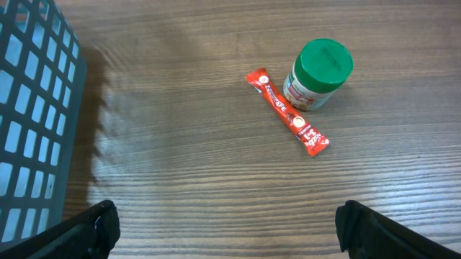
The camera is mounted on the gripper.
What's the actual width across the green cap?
0.070 meters
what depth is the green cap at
0.282 meters
